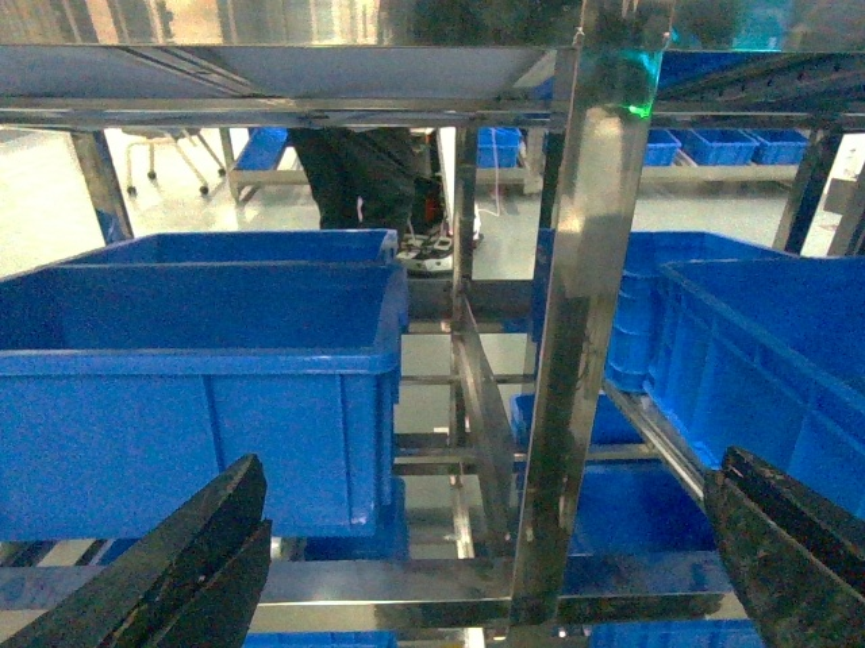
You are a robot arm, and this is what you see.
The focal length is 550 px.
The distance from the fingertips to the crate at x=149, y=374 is 36.2 centimetres.
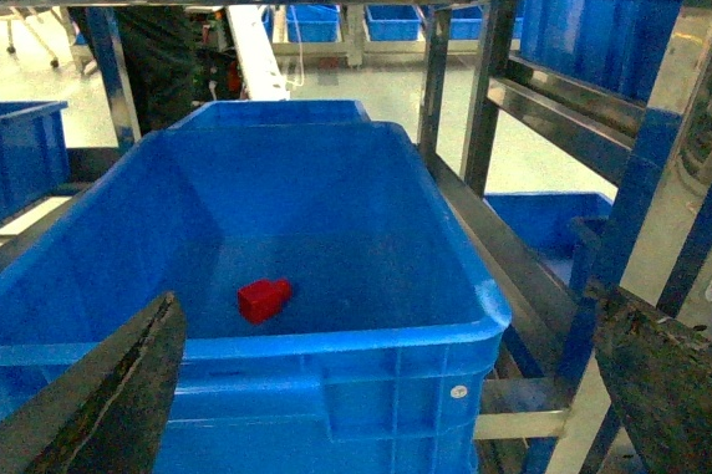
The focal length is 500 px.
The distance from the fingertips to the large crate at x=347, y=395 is 20.1 centimetres.
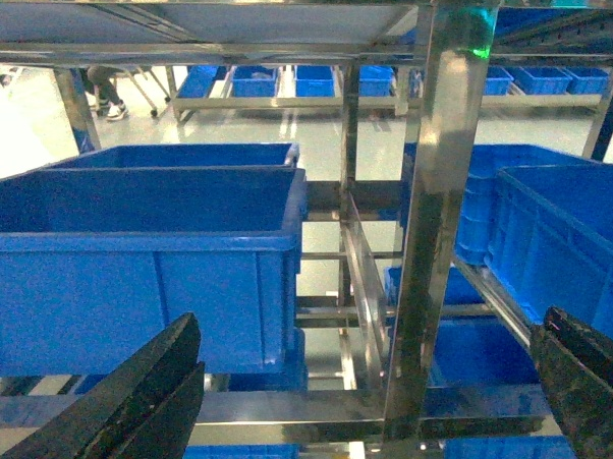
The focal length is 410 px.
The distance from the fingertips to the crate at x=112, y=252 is 37.3 centimetres.
